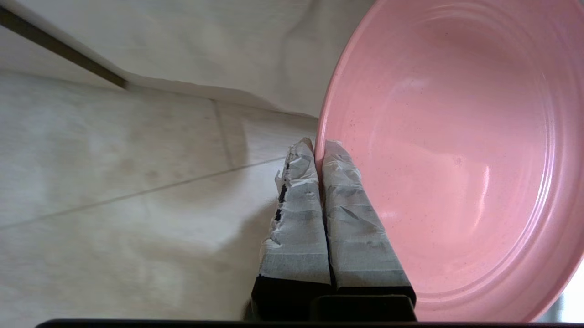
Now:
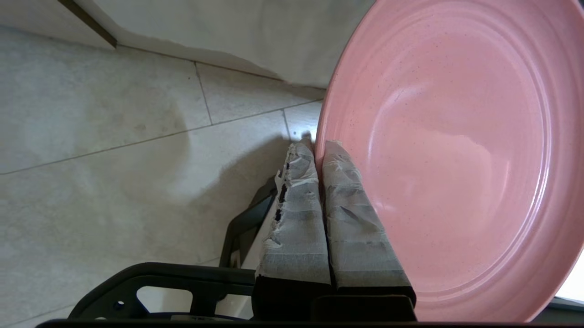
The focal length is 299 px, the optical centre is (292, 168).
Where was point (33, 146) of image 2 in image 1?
[37, 195]
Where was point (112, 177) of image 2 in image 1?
[120, 230]
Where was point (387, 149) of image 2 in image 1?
moved
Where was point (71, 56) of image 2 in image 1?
[81, 98]
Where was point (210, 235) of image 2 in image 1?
[227, 298]
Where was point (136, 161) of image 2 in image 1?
[147, 211]
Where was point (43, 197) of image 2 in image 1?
[45, 253]
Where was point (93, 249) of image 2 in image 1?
[96, 312]
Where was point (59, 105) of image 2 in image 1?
[67, 150]
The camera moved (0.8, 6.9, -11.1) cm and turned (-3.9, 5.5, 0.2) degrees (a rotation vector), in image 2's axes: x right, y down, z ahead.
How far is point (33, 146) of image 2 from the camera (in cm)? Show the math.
Same point in image 1: (37, 195)
Lens distortion: small
With the camera's turn undone = (37, 195) rotated by (3.9, -5.5, -0.2) degrees = (-16, 177)
Parallax in x = -16 - 33 = -49 px
Pixels from centre = -16 - 292 = -308 px
Depth = (focal length · move right - pixels from centre · move ahead) / parallax = (299 · 0.8 - (-308) · (-11.1)) / (-49) = (239.2 - 3418.8) / (-49) = -3179.6 / (-49) = 64.9 cm
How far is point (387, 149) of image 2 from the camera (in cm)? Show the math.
Same point in image 1: it moved, so can't triangulate
Depth ≈ 16.1 cm
